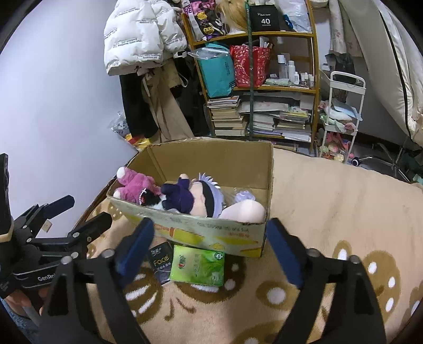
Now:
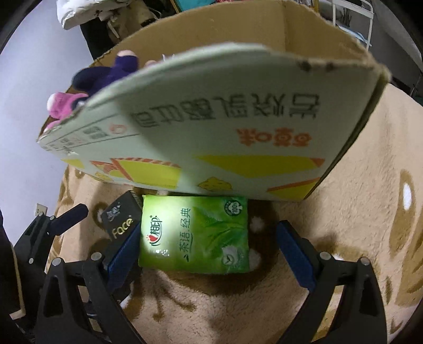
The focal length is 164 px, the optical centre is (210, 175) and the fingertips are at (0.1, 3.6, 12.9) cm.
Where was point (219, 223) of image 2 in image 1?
[211, 262]
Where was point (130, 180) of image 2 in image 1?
[171, 237]
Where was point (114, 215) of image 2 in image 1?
[156, 253]
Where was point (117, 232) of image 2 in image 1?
[157, 262]
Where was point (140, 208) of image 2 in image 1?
[172, 251]
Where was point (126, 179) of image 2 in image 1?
[169, 236]
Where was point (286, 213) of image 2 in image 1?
[250, 263]
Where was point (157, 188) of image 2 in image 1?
[183, 243]
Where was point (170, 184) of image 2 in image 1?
[193, 243]
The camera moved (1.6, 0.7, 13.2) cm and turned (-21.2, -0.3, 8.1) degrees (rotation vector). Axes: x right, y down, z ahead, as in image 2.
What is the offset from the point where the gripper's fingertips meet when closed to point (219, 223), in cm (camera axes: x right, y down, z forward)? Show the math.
Match in image 1: (211, 262)
Lens distortion: too large to triangulate
Estimated depth ≈ 10.1 cm
Right of the camera ≈ 0.6 cm
Down from the camera ≈ 3.1 cm
From the fingertips = (right, down, depth) - fingertips = (0.6, 3.1, 10.1) - (0.1, 3.6, 12.9) = (0.5, -0.5, -2.8) cm
Between the fingers? maybe
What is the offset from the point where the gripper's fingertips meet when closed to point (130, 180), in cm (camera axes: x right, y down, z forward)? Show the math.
Match in image 1: (171, 237)
Lens distortion: too large to triangulate
Estimated depth ≈ 13.1 cm
Right of the camera ≈ -7.1 cm
Down from the camera ≈ 0.4 cm
From the fingertips = (right, down, depth) - fingertips = (-7.1, 0.4, 13.1) - (0.1, 3.6, 12.9) = (-7.2, -3.2, 0.2) cm
Between the fingers? no
